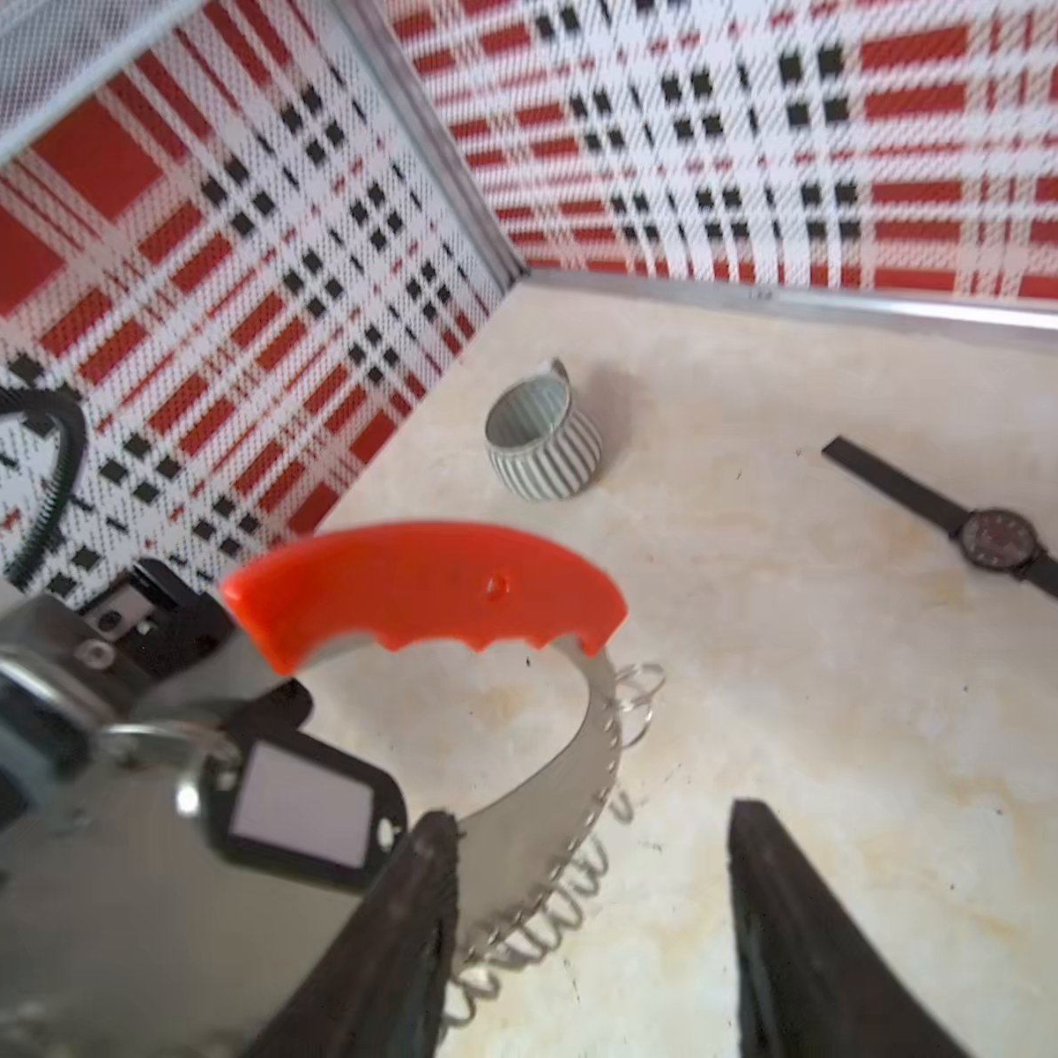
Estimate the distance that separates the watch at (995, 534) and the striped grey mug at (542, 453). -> Approximately 32.0 centimetres.
